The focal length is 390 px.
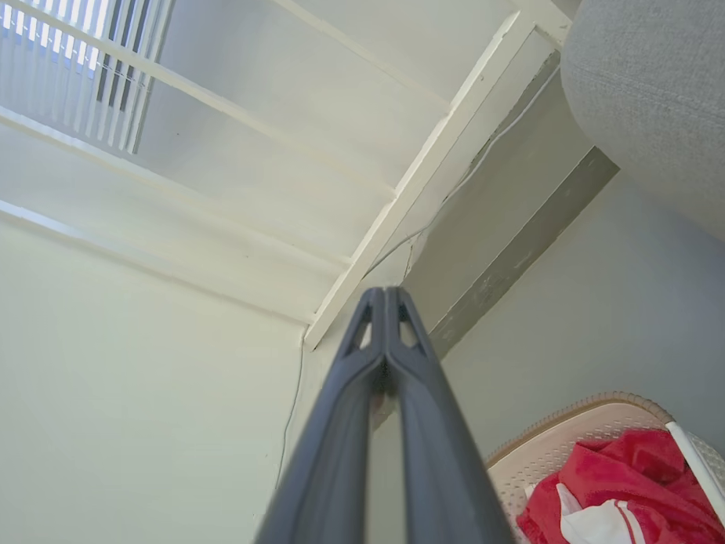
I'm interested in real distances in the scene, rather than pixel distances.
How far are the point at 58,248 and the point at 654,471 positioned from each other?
1.043 m

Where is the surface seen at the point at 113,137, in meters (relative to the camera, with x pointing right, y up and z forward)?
(-0.559, 0.301, 0.854)

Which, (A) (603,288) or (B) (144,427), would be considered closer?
(A) (603,288)

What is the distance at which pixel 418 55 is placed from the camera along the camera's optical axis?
2.721 feet

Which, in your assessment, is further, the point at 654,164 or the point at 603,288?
the point at 603,288

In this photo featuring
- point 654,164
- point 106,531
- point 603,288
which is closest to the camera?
point 654,164

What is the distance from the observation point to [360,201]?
1.020m

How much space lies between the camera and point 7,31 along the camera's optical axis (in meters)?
0.731

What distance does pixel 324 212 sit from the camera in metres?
1.029

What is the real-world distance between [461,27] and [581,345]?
685 mm

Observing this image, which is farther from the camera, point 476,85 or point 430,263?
point 430,263

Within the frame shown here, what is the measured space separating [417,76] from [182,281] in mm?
703

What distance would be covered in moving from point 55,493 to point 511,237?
99.8 cm

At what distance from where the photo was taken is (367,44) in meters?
0.809

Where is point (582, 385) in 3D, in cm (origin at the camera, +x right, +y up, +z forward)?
(30.9, -16.0, 52.9)

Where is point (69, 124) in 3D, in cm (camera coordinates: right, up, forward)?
(-64.2, 32.4, 82.9)

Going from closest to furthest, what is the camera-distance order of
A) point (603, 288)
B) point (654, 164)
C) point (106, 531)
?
point (654, 164), point (603, 288), point (106, 531)

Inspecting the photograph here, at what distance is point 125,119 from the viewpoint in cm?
84.1

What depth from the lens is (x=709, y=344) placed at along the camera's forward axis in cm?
40.9

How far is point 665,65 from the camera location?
0.731 feet

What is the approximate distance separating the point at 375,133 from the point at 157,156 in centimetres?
51.4

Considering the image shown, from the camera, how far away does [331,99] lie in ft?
2.864

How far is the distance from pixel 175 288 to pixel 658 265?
903mm
